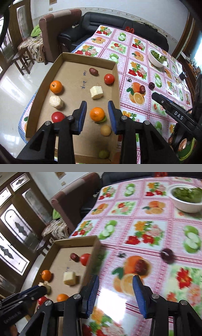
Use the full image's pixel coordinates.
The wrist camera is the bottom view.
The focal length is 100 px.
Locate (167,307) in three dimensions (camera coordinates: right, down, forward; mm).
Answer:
(48, 42, 55)

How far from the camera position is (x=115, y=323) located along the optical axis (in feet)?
0.49

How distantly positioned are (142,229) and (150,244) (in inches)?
2.30

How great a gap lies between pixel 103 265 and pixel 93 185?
1.62 meters

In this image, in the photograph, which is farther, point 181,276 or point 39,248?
point 39,248

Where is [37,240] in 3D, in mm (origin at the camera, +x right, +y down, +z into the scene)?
(-1991, -391, 2646)

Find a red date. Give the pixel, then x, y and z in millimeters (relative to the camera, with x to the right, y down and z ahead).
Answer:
(141, 267), at (75, 26, 175)

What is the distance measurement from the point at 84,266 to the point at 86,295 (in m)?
0.18

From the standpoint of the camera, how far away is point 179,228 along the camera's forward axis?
0.616ft

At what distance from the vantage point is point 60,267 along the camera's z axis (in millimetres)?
302

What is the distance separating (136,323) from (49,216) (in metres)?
3.50

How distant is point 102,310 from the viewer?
17.6cm

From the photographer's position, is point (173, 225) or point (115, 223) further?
point (115, 223)

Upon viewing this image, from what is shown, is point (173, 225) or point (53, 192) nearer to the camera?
point (173, 225)

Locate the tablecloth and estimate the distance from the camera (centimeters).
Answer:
[193, 286], 11.2 centimeters

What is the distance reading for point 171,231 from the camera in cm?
19.8

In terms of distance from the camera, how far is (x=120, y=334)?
0.432 ft

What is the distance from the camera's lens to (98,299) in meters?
0.19

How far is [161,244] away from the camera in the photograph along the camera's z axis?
19.4 centimetres
